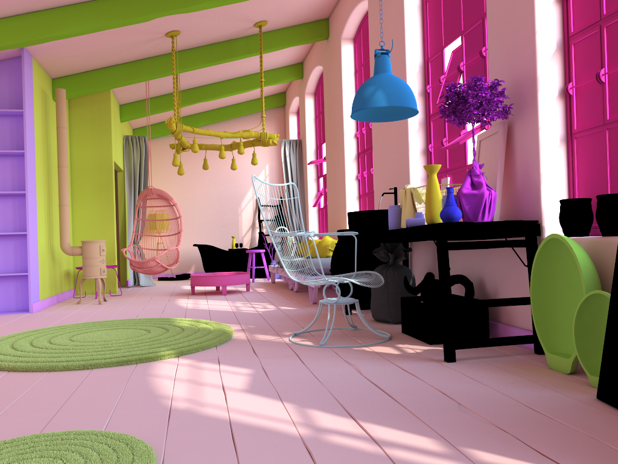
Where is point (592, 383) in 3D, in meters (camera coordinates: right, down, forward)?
(1.34, 0.69, 2.53)

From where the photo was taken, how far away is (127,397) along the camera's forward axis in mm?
2605

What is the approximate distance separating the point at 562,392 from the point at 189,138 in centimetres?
1058

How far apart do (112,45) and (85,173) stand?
7.60 feet

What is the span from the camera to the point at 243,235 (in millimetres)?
12105

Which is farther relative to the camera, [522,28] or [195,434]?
[522,28]

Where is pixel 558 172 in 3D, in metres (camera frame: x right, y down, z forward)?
(1.55, -0.41, 3.33)

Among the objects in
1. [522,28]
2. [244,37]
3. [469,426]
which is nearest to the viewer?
[469,426]

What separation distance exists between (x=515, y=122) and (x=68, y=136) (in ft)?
22.8

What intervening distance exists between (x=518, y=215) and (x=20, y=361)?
330 centimetres

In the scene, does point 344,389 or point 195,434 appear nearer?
point 195,434

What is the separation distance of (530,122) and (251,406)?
2432 millimetres

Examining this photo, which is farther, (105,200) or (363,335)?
(105,200)

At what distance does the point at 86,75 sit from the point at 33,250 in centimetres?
269

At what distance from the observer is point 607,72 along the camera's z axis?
119 inches

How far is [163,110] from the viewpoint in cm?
965

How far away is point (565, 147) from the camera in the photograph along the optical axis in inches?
132

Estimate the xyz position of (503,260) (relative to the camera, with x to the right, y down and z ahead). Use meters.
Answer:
(1.35, 0.16, 3.73)

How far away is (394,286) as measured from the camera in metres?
4.57

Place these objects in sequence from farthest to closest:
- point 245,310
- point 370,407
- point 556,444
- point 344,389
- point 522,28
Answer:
1. point 245,310
2. point 522,28
3. point 344,389
4. point 370,407
5. point 556,444

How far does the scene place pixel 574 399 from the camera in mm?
2358

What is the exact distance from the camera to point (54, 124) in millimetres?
7444

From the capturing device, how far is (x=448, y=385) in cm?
264
